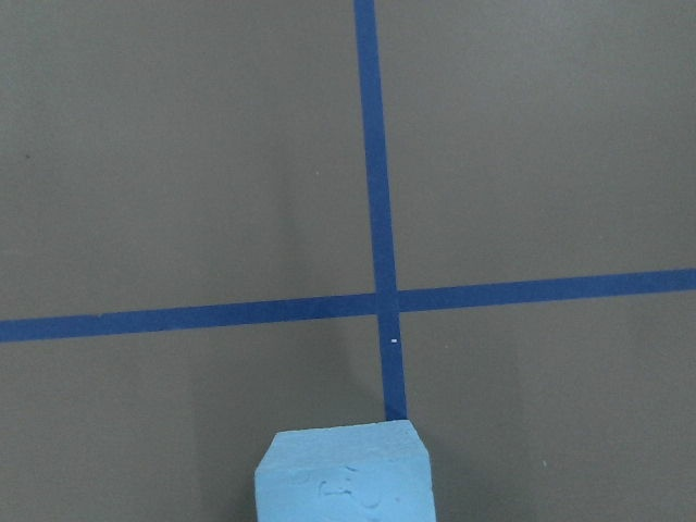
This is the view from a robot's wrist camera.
- between the surface at 406,471 and the surface at 538,358 which is further from camera
- The surface at 538,358.
- What distance separates the surface at 70,184 from the camera? (Unit: centimetres) Roughly is fine. Write numbers in words.
- Twenty-five centimetres.
- distance the surface at 599,240 and the surface at 527,270
(Unit: centimetres) Roughly is fine. Write numbers in words.
- Four centimetres.
